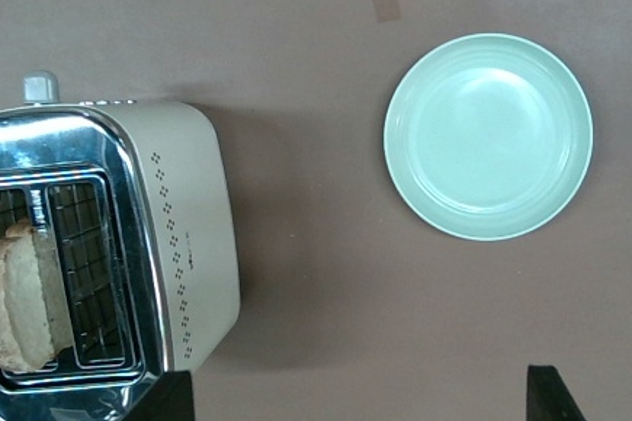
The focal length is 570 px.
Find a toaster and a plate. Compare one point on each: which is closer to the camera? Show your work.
Toaster: at (115, 179), depth ≈ 39.4 cm
Plate: at (487, 135), depth ≈ 55.4 cm
Compare the depths: 39.4 < 55.4
Closer: toaster
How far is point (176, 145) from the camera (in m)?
0.465
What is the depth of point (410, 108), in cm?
54.5
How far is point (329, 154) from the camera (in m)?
0.569
